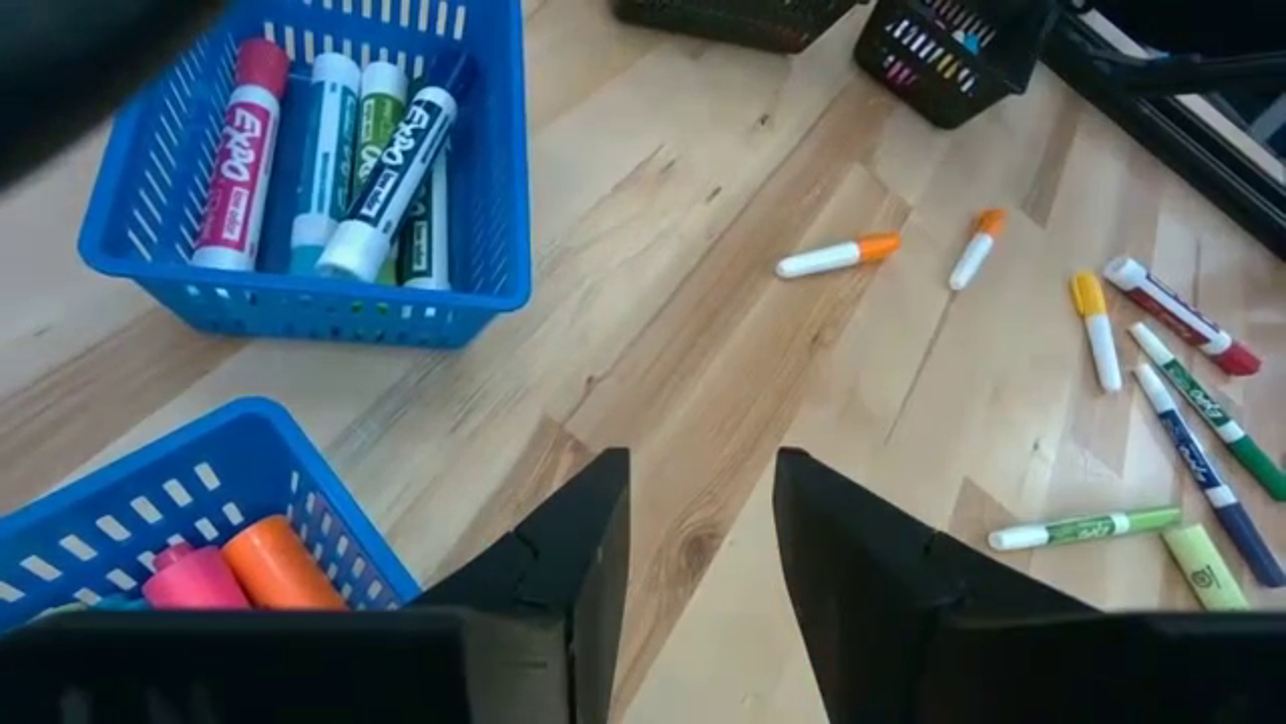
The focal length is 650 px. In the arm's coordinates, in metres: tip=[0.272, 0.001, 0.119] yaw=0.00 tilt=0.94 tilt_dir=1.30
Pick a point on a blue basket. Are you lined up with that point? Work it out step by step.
Blue basket: pixel (157, 161)
Going straight down, the gripper lands at: (543, 620)
Gap right in the image ≈ -0.137 m
Gap up in the image ≈ 0.111 m
Image right, in the arm's axes = (cos(yaw), sin(yaw)) = (cos(0.00), sin(0.00)) = (1.000, 0.000)
Image up, in the arm's axes = (-sin(yaw), cos(yaw)) = (0.000, 1.000)
Move = gap right * image right + gap up * image up = -0.137 * (1.000, 0.000) + 0.111 * (0.000, 1.000) = (-0.137, 0.111) m
Goal = tip + move = (0.272, 0.001) + (-0.137, 0.111) = (0.135, 0.112) m
Length of the move = sqrt((-0.137)^2 + 0.111^2) = 0.176 m
Lined up (within 0.02 m)? 0.176 >= 0.02, so no
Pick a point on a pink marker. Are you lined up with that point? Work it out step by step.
Pink marker: pixel (252, 119)
Going straight down, the gripper lands at: (543, 620)
Gap right in the image ≈ -0.128 m
Gap up in the image ≈ 0.158 m
Image right, in the arm's axes = (cos(yaw), sin(yaw)) = (cos(0.00), sin(0.00)) = (1.000, 0.000)
Image up, in the arm's axes = (-sin(yaw), cos(yaw)) = (0.000, 1.000)
Move = gap right * image right + gap up * image up = -0.128 * (1.000, 0.000) + 0.158 * (0.000, 1.000) = (-0.128, 0.158) m
Goal = tip + move = (0.272, 0.001) + (-0.128, 0.158) = (0.144, 0.159) m
Length of the move = sqrt((-0.128)^2 + 0.158^2) = 0.203 m
Lined up (within 0.02 m)? 0.203 >= 0.02, so no
